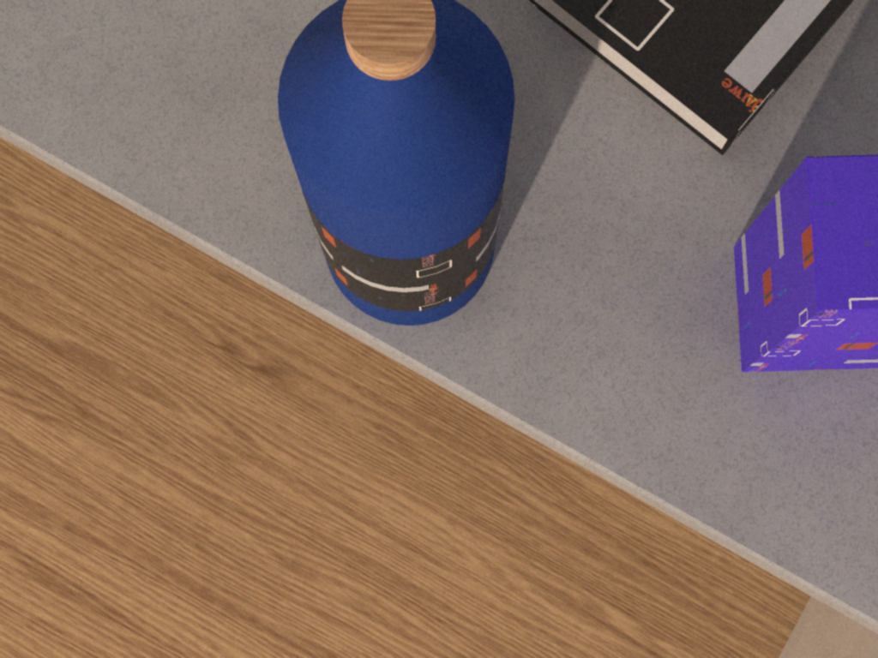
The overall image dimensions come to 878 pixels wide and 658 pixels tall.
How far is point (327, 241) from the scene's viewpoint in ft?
2.222

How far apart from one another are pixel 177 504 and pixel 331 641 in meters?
0.185

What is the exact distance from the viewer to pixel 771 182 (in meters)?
0.812

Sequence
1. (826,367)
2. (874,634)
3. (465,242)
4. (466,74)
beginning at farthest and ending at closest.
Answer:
(874,634)
(826,367)
(465,242)
(466,74)

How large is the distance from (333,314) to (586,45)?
0.642 feet

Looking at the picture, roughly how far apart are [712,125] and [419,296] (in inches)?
7.27

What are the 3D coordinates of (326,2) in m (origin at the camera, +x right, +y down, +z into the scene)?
(-0.060, -0.174, 0.830)

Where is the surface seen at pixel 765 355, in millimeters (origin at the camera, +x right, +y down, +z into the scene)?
(155, 13, 742)

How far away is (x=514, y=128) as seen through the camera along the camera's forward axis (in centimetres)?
81.7

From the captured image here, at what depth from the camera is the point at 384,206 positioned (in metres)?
0.568

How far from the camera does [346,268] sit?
705mm

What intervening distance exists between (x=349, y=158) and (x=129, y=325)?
0.916 meters

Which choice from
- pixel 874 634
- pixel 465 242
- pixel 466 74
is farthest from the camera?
pixel 874 634

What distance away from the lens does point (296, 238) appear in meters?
0.807

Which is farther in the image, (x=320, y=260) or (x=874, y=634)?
(x=874, y=634)

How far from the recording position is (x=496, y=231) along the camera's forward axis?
2.396 ft

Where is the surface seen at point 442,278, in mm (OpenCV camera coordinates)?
(1, -23, 699)

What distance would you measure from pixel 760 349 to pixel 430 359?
16.6cm

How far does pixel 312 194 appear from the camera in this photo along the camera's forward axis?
602 mm

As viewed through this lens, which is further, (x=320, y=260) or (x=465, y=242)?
(x=320, y=260)

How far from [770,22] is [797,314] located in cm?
20.3

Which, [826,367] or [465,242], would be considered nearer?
[465,242]

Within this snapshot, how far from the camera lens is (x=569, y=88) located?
2.694 ft
